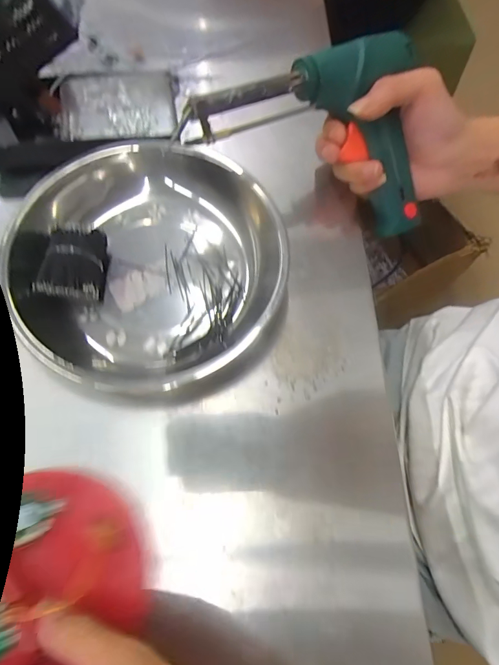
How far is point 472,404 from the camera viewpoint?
335 mm

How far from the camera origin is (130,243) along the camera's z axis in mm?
310

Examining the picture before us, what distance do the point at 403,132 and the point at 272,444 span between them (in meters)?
0.412

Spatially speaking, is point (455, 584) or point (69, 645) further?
point (455, 584)

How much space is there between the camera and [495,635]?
31.3 cm

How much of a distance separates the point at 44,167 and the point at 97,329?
15.5 centimetres

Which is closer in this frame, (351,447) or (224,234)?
(224,234)

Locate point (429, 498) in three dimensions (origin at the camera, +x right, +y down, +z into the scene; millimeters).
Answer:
(151, 140, 326)

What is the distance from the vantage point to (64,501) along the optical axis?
9.19 inches

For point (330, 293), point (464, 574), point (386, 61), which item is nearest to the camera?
point (386, 61)

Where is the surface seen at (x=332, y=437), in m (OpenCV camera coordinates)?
(0.120, 0.152, 0.561)

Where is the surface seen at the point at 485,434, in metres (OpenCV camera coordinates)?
(0.189, 0.082, 0.311)

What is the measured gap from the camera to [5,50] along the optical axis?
0.893 feet

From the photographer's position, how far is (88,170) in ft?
0.968

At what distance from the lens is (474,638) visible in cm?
31.6

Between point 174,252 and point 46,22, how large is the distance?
164 mm

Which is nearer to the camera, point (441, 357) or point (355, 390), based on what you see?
point (441, 357)

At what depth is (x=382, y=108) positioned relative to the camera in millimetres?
275

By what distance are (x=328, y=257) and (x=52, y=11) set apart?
14.18 inches

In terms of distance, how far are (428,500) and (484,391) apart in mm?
105

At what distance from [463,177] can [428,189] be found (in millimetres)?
27

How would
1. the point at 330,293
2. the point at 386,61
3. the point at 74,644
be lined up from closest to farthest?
the point at 74,644, the point at 386,61, the point at 330,293

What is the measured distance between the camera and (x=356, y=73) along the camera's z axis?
0.889 feet
